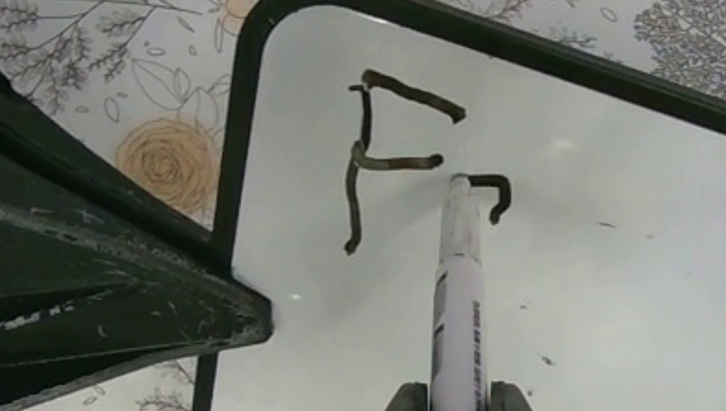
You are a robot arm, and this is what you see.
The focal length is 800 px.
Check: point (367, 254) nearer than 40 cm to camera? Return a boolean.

true

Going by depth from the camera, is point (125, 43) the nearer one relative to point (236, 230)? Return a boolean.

false

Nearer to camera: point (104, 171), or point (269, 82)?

point (269, 82)

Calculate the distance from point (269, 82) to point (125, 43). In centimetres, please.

approximately 18.3 cm

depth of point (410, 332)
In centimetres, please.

approximately 21.3 cm

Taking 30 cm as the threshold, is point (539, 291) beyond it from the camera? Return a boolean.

false

